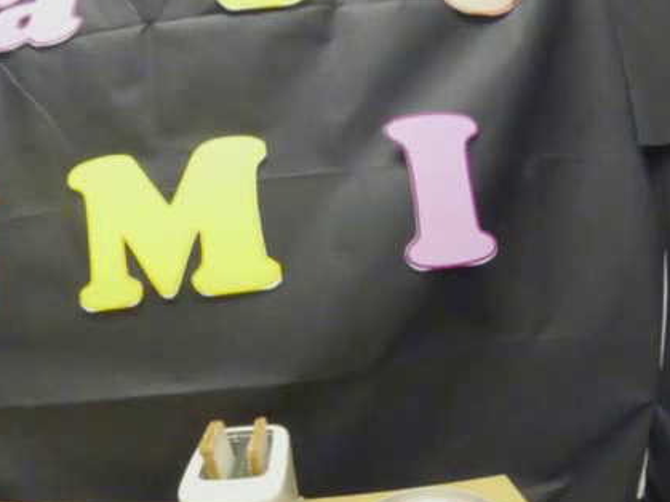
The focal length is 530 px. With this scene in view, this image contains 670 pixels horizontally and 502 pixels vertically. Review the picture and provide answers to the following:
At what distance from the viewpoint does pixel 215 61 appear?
883 millimetres

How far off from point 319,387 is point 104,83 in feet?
2.434

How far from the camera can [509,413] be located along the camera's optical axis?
34.44 inches

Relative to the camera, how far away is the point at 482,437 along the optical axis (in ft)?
2.848

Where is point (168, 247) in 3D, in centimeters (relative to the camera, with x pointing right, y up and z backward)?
(-28.0, 1.5, -85.1)

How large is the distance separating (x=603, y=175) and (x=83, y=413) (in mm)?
1093

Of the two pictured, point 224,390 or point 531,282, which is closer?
point 224,390

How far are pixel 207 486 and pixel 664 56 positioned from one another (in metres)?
1.166

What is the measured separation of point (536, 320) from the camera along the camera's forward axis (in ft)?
2.918

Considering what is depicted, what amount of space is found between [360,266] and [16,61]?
81.4cm

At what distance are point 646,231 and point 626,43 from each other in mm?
481

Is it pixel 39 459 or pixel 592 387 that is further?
pixel 592 387

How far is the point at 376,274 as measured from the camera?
0.863m

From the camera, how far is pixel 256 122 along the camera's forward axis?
2.917ft

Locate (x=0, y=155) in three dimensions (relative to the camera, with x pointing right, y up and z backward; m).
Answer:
(-0.603, 0.237, -0.802)

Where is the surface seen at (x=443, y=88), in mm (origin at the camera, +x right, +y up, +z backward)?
(204, 354, -917)

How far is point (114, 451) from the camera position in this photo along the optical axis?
779 mm

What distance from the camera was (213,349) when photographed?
828 mm

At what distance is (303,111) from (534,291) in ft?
1.803

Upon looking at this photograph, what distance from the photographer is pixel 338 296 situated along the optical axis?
0.857 meters
